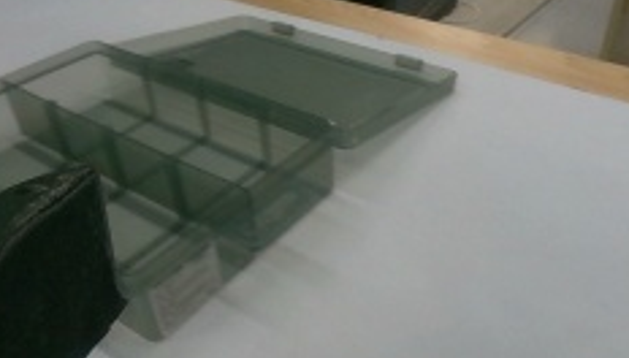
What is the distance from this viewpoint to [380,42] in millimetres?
491

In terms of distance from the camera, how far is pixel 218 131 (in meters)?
0.357

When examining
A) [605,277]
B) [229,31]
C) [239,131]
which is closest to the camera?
[605,277]

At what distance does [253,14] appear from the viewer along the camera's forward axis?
21.64 inches

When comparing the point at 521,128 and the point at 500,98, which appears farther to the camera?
the point at 500,98

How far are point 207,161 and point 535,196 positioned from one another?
0.185m

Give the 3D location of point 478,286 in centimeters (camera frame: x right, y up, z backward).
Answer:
(7.3, -4.8, -25.6)

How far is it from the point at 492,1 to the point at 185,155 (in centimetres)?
232.1

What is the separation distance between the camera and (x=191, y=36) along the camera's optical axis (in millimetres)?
467

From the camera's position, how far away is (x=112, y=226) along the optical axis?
304mm

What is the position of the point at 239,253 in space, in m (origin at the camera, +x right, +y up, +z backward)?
(-0.033, -0.034, -0.268)

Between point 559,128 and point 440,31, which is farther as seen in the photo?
point 440,31

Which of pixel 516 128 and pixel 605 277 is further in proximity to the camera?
pixel 516 128

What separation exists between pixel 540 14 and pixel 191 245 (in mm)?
2329

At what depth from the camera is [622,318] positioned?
235mm

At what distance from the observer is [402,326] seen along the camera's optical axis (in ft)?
0.795

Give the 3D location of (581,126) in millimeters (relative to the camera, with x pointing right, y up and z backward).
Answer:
(168, 33, -358)

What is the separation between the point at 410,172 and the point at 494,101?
0.333 ft

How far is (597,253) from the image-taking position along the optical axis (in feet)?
0.875

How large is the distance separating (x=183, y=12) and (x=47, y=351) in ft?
1.726

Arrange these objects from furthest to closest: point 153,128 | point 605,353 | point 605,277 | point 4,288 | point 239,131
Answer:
point 153,128
point 239,131
point 605,277
point 605,353
point 4,288

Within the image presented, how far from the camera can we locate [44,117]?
1.130 feet

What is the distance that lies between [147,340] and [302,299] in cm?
6.6
